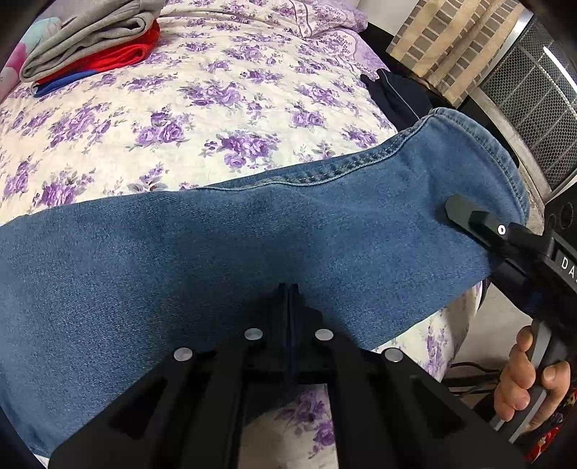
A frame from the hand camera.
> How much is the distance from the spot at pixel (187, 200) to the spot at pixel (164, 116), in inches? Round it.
approximately 4 in
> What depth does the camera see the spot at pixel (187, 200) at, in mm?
approximately 105 mm
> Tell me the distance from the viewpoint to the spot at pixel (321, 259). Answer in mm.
approximately 124 mm
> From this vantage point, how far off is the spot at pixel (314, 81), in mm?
approximately 285 mm
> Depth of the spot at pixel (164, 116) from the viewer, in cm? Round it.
approximately 15 cm
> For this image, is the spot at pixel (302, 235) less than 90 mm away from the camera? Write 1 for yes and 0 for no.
0
